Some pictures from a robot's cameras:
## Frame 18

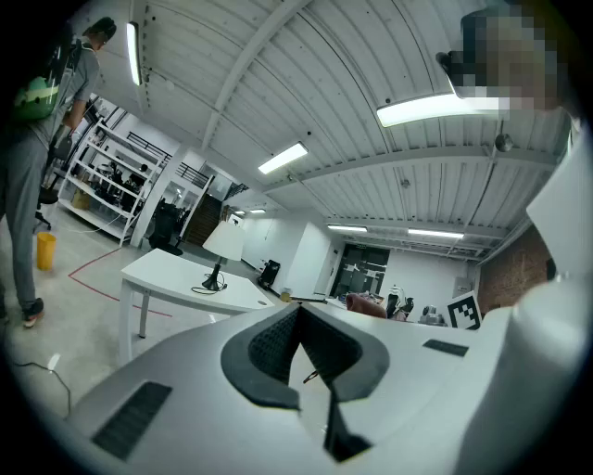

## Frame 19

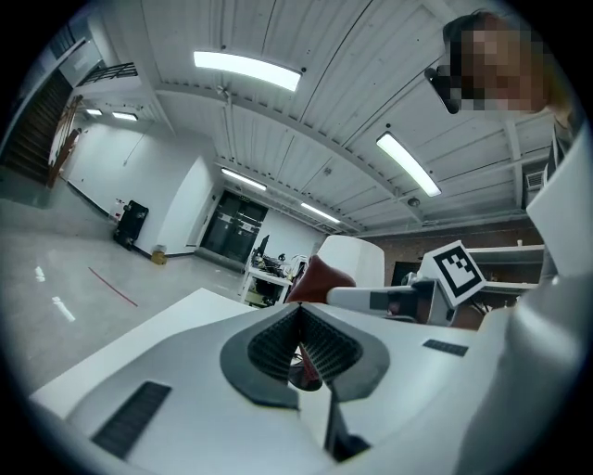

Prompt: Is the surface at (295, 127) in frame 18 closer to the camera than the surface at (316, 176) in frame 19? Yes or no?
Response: yes

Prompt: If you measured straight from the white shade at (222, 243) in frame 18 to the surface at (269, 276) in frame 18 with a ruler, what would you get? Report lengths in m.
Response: 3.58 meters

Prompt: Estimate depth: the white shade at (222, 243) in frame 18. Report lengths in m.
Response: 0.64 meters

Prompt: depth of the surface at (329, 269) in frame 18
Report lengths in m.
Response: 5.04 meters

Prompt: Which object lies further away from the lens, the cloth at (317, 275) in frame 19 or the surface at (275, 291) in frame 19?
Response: the surface at (275, 291) in frame 19

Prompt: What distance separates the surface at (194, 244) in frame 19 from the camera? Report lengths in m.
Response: 3.80 meters

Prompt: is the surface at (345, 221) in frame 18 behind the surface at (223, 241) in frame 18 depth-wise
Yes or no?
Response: yes

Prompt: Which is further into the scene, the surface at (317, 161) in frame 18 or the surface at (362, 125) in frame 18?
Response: the surface at (317, 161) in frame 18

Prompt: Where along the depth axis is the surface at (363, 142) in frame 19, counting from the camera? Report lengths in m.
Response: 1.67 meters

